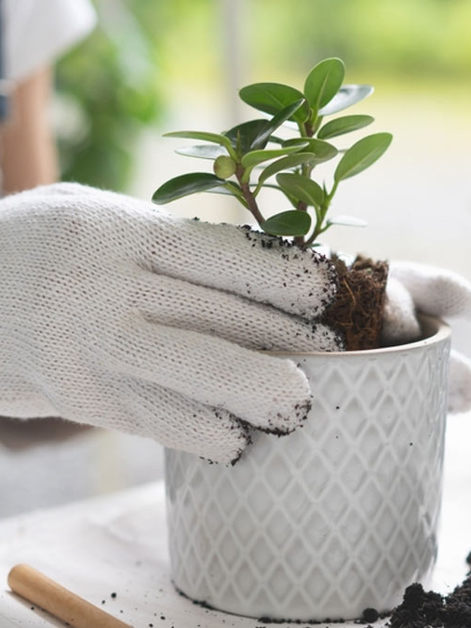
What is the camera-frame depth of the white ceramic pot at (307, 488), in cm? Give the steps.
Edge pixels: (307, 353), (307, 622)
True span across the view ≈ 14.0 cm
Span in pixels = 622 − 353 = 269 px
Focal length ≈ 920 px
Depth = focal length × true span / span in pixels = 920 × 14.0 / 269 = 47.9 cm
